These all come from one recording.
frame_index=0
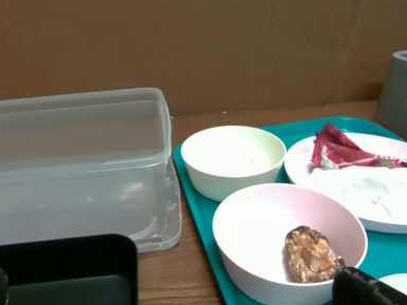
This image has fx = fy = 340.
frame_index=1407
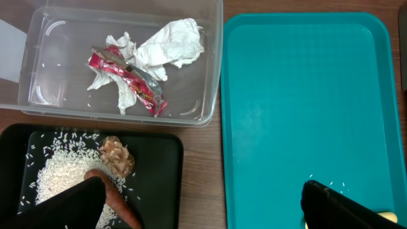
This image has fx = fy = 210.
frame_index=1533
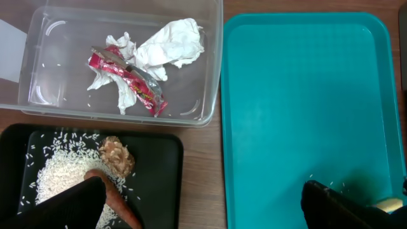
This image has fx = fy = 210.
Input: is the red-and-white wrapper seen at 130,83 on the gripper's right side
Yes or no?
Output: No.
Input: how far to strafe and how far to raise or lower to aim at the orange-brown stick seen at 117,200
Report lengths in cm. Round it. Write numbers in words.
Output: Left: thirteen centimetres, down: nineteen centimetres.
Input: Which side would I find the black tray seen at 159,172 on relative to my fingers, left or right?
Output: Left.
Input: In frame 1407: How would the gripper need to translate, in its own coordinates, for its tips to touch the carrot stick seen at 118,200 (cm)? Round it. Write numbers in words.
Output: Left: thirteen centimetres, down: nineteen centimetres, forward: sixteen centimetres.
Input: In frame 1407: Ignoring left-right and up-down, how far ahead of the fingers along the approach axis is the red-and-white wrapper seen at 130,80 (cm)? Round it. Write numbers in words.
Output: Twenty-four centimetres.
